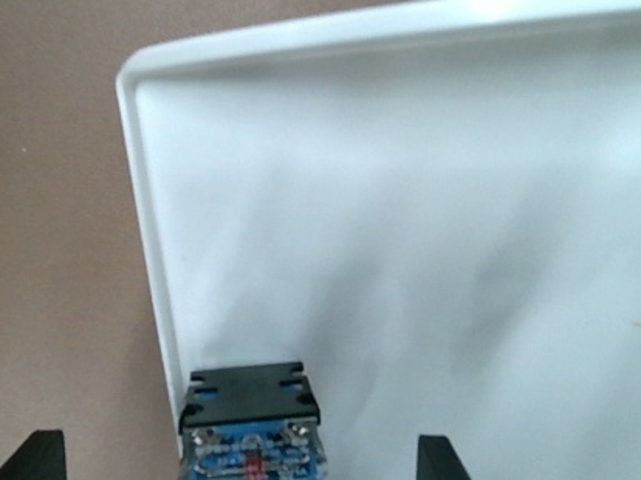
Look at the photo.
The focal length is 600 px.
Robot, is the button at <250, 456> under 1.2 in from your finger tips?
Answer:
Yep
